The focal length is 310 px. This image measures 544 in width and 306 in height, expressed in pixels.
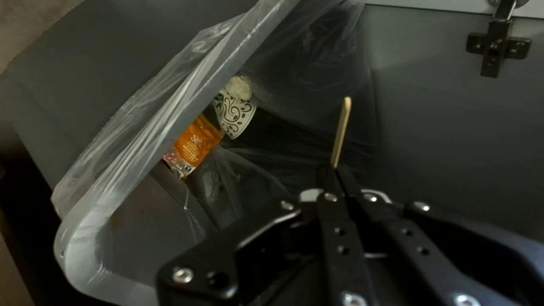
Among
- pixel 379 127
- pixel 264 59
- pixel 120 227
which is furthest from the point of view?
pixel 379 127

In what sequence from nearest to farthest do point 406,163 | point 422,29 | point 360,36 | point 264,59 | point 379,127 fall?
point 422,29 < point 360,36 < point 264,59 < point 379,127 < point 406,163

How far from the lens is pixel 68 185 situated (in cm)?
26.5

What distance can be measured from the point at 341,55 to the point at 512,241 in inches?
12.97

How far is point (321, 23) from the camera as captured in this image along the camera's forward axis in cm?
37.5

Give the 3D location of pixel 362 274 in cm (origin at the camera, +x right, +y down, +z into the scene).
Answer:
(2.1, 2.9, 7.6)

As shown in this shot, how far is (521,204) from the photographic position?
498mm

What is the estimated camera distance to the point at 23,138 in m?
0.387

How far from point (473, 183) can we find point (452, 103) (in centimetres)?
19.5

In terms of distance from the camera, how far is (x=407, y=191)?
67.2 centimetres

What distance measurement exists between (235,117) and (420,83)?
0.947ft

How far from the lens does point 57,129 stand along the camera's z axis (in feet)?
1.141

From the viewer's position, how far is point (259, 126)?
0.565 meters

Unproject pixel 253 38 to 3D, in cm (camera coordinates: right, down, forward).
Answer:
(-1.8, -9.8, 26.5)

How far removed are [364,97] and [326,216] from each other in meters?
0.387

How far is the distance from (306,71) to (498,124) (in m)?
0.253

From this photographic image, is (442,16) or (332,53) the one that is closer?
(442,16)

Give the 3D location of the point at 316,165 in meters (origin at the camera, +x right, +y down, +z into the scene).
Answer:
(0.077, 0.021, 0.565)

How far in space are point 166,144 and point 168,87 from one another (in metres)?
0.055

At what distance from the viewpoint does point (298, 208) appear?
0.397 feet

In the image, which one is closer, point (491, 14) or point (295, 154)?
point (491, 14)

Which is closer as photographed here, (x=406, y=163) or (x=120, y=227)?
(x=120, y=227)

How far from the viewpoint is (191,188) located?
0.531 metres
